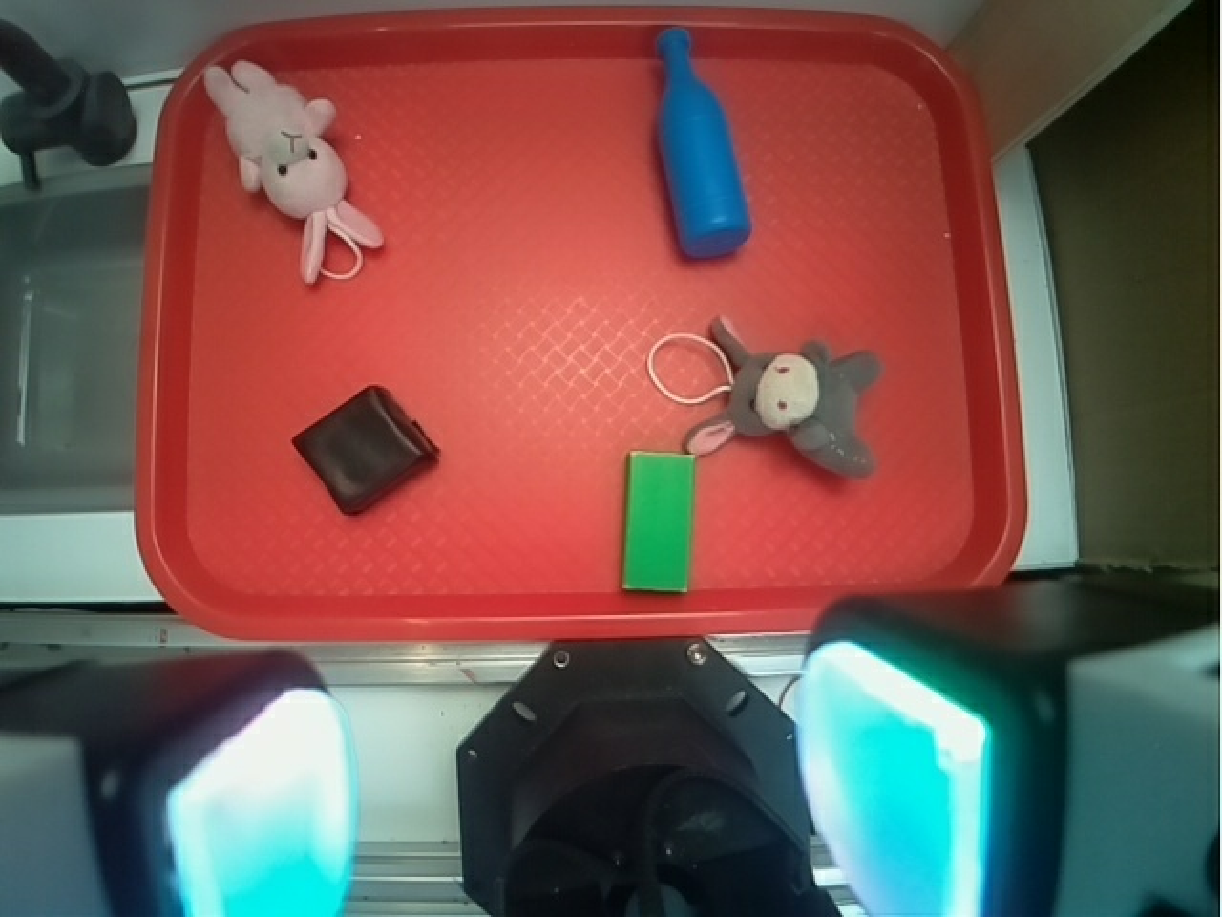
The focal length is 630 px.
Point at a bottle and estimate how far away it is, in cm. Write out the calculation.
Pixel: (699, 148)
Edge pixels: (660, 150), (731, 135)
Size in the image = sqrt((731 - 660)^2 + (150 - 135)^2) = 73 px
Actual size: about 3.3 cm
Depth = focal length * actual size / size in the image = 630 * 3.3 / 73 = 28.5 cm
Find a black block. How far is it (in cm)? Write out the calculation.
Pixel: (367, 447)
Edge pixels: (320, 480), (410, 418)
Size in the image = sqrt((410 - 320)^2 + (480 - 418)^2) = 109 px
Actual size: about 4.7 cm
Depth = focal length * actual size / size in the image = 630 * 4.7 / 109 = 27.2 cm
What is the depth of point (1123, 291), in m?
0.268
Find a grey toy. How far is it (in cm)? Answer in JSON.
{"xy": [800, 396], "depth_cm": 26.3}
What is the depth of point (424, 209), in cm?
29.8
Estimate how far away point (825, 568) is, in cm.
28.9
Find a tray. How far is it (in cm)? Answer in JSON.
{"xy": [573, 606], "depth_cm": 27.8}
